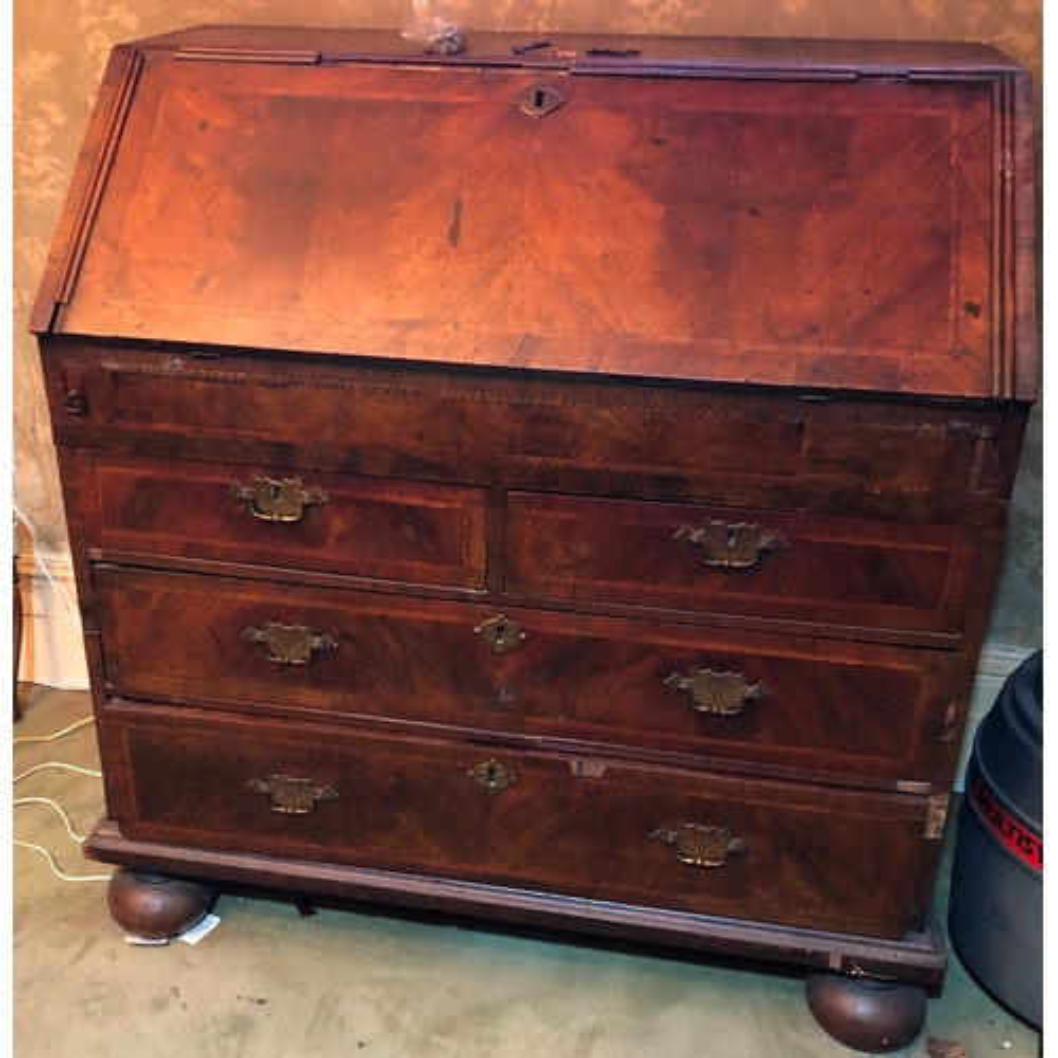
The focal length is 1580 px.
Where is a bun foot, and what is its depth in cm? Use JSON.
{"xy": [157, 904], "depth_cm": 176.9}
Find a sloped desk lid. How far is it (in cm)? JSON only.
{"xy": [559, 216], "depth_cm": 153.4}
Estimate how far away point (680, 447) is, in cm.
148.9
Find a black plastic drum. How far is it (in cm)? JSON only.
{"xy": [1004, 847], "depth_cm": 166.5}
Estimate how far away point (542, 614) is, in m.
1.578
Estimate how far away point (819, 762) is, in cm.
158.3
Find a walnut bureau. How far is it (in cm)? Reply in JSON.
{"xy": [549, 475], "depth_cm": 151.9}
